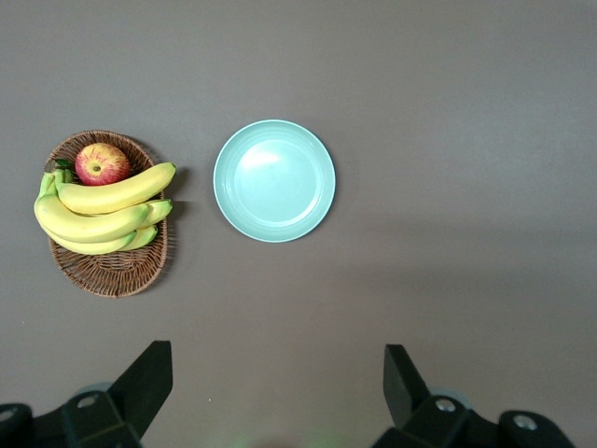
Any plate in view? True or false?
true
